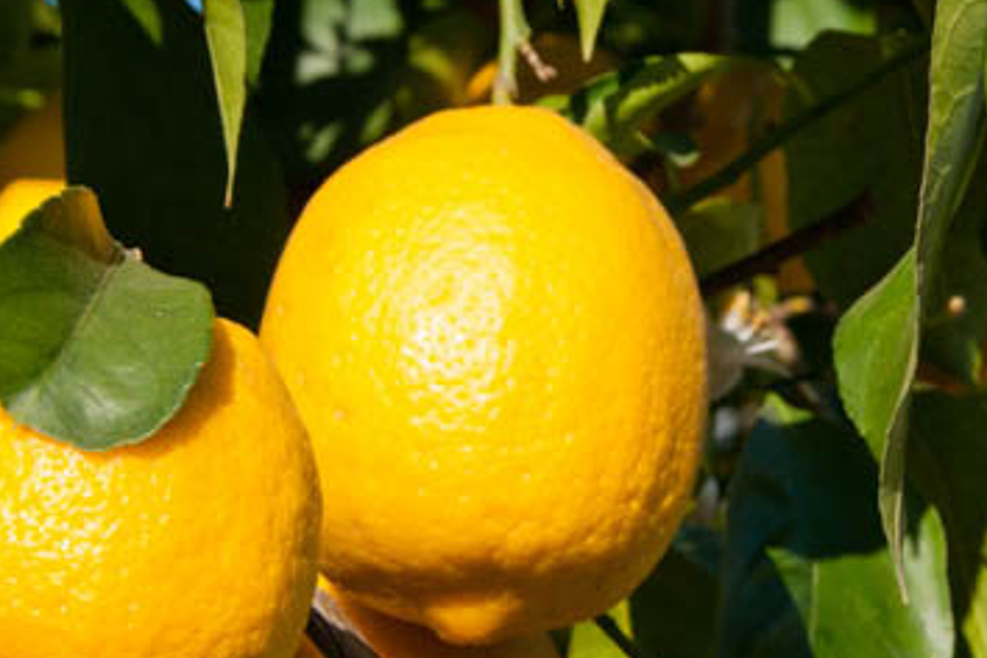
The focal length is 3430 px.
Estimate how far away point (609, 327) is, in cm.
53.4
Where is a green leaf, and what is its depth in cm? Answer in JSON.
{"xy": [940, 157], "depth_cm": 52.2}
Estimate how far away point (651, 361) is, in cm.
53.9
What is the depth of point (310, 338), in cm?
54.1
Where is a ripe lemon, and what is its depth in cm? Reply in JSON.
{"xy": [492, 375], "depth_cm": 52.3}
